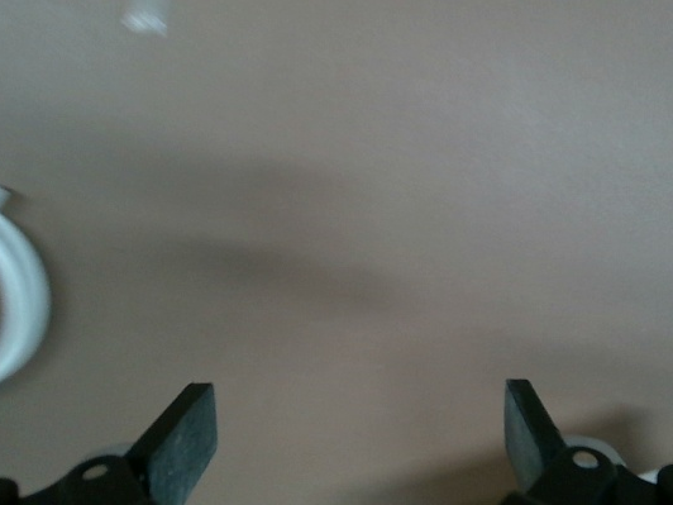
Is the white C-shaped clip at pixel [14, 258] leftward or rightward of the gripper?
Left.
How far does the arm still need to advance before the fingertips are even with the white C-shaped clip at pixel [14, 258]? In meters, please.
Roughly 0.186m ahead of the tips.
